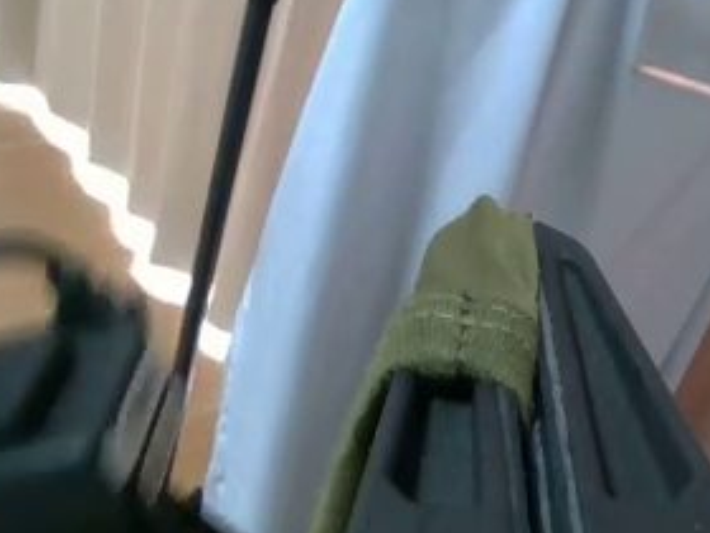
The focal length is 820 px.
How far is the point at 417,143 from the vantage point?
46.1 centimetres

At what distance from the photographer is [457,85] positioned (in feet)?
1.48

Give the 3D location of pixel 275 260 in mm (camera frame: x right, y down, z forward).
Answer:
(-44, -3, 469)

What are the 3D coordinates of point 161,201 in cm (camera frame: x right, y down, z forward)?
(-28.4, -9.5, 125.9)

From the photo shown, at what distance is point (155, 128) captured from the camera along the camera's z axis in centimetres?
121.1

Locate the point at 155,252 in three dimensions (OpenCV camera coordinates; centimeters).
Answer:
(-30.4, -2.0, 131.4)

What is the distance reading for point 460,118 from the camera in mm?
459

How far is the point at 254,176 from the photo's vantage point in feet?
3.62

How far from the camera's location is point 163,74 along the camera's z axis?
1159mm

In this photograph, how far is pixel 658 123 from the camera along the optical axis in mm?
503

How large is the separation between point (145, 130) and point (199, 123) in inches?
4.94

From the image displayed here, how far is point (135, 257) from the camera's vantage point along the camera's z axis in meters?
1.36

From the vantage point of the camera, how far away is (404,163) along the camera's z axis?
18.23 inches

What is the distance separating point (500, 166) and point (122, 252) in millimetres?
1020
